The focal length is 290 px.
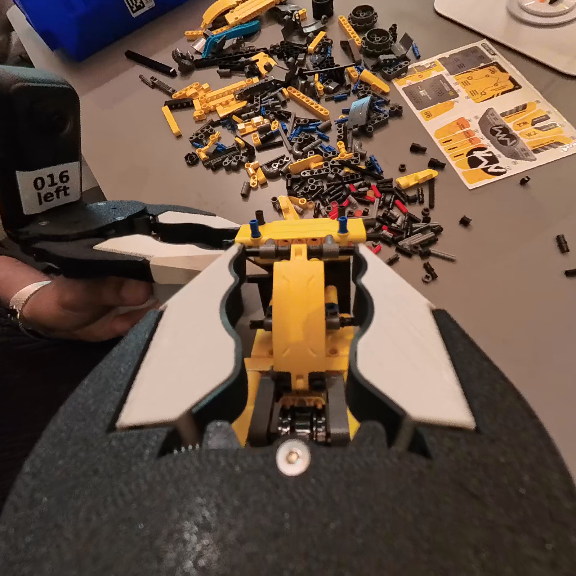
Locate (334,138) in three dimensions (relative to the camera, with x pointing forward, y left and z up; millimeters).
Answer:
(319, -54, 171)

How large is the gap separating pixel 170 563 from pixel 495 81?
0.459 metres

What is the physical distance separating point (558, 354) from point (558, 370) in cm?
1.2

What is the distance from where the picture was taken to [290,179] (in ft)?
0.982

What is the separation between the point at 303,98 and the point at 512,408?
0.377m

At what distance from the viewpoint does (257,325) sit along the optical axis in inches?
6.37

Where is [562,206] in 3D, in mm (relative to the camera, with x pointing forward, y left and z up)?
(250, -251, 76)

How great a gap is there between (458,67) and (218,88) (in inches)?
11.85

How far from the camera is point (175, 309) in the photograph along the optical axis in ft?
0.309

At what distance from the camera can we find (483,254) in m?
0.249

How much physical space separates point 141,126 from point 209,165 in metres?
0.129

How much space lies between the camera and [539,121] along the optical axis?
28.2cm

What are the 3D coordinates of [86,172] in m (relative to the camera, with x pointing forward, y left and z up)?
(0.462, 0.315, 0.185)

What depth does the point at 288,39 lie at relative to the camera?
1.259 feet

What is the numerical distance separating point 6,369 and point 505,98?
1.696 feet

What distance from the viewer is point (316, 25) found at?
383mm

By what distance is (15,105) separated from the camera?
0.509 ft

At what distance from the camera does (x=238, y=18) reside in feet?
1.293
